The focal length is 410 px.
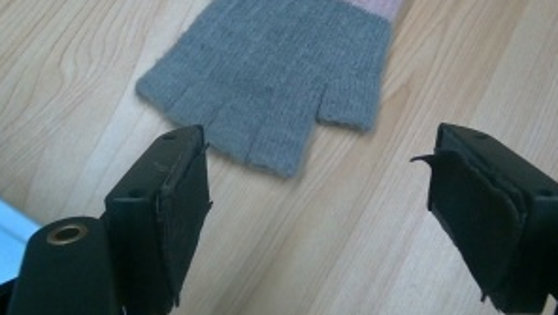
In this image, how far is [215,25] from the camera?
0.219 m

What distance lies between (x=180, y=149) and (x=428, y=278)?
144 millimetres

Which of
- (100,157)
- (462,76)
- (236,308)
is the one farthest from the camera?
(462,76)

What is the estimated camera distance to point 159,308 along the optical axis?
8.1cm

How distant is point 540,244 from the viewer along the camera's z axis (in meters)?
0.073

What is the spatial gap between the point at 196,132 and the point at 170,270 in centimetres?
3.7

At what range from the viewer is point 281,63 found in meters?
0.212

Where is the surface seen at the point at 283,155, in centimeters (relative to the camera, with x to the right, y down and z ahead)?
(0.3, -0.1, 19.8)

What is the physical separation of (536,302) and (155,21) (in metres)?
0.218

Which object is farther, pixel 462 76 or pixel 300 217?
pixel 462 76

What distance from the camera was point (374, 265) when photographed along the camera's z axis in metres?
0.189

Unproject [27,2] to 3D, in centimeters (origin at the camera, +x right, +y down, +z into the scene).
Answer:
(-13.9, -8.5, 23.0)

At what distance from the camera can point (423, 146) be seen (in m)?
0.211

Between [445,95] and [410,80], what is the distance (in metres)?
0.021

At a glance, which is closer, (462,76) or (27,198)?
(27,198)

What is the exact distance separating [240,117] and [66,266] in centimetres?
14.4

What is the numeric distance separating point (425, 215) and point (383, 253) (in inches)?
1.13

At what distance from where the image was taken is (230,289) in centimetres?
18.3

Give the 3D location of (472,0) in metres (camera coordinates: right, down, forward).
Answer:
(0.117, -0.095, 0.244)

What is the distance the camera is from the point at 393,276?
188 millimetres

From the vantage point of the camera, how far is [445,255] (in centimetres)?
19.2

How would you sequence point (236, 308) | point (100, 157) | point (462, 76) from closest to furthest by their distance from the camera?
point (236, 308), point (100, 157), point (462, 76)

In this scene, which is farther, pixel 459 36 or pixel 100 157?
pixel 459 36
